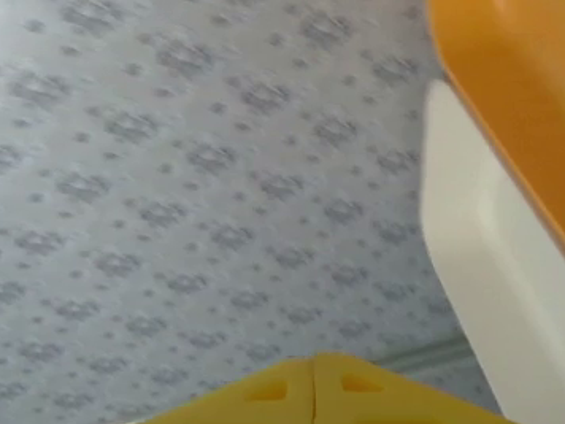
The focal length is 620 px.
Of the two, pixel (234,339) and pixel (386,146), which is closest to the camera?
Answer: Pixel (386,146).
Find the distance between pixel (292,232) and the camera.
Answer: Roughly 722 millimetres.
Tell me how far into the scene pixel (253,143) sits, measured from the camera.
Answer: Roughly 624 millimetres.
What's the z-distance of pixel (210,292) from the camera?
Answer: Roughly 764 millimetres.
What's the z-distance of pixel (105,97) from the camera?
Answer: Roughly 559 millimetres.
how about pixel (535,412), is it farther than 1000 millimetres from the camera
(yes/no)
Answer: No.
